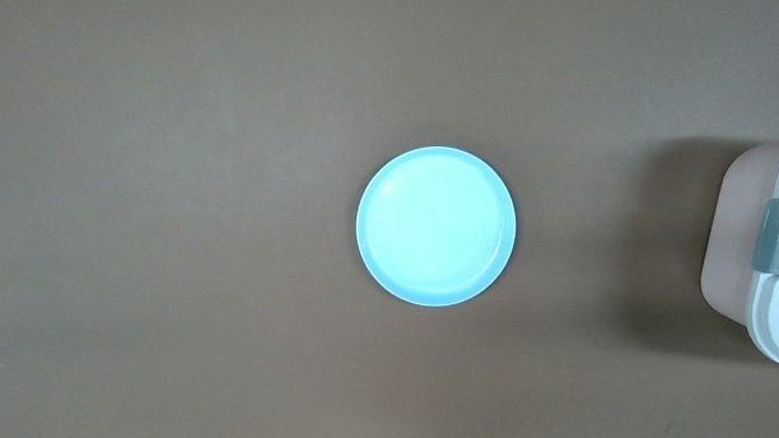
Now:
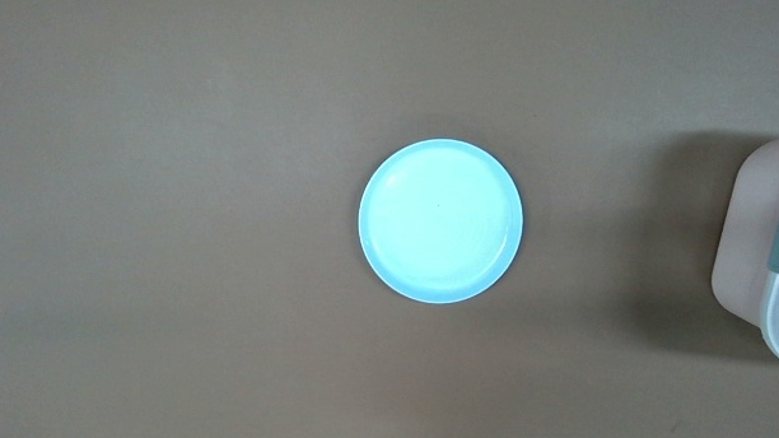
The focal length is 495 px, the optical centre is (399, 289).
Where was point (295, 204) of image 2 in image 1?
[295, 210]
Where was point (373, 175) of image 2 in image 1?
[370, 181]
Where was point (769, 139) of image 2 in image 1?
[753, 145]
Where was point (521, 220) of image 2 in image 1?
[514, 226]
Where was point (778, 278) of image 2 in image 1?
[762, 277]
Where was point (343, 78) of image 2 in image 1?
[340, 88]
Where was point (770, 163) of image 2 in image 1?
[753, 168]
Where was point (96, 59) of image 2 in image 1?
[102, 71]
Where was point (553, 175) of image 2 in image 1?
[544, 181]
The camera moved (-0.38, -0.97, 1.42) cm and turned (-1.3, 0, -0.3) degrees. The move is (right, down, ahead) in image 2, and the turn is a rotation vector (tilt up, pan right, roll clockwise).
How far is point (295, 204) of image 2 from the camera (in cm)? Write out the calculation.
Same point in image 1: (295, 210)
Lens distortion: small
Corrected for the turn = (295, 210) rotated by (1.3, 0, 0.3) degrees = (295, 198)
Shift in y = 198 - 204 = -6 px, too small to triangulate
Estimated depth ≈ 58.2 cm
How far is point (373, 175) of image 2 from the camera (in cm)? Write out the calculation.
Same point in image 1: (370, 181)
Lens distortion: small
Corrected for the turn = (370, 181) rotated by (1.3, 0, 0.3) degrees = (370, 169)
Shift in y = 169 - 175 = -6 px, too small to triangulate
Estimated depth ≈ 55.5 cm
